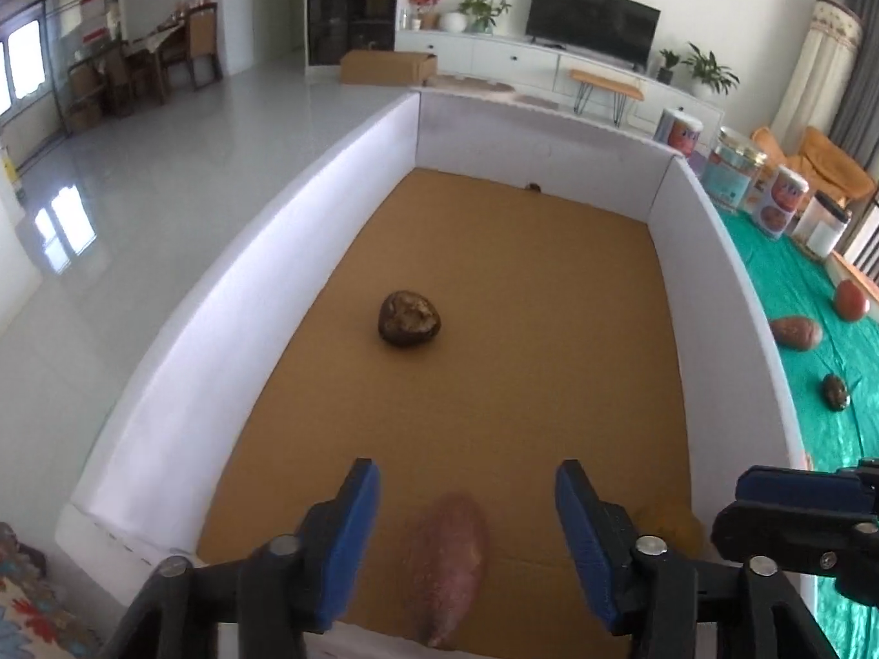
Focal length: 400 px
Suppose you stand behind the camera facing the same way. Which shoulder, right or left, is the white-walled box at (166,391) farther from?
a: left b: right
b
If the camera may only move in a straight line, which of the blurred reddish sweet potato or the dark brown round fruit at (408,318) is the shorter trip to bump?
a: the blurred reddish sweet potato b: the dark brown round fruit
a
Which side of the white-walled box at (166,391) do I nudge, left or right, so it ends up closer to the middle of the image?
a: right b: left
b
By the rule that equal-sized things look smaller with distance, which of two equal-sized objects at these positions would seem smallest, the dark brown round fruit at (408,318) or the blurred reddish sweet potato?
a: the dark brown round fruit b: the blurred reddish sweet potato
a
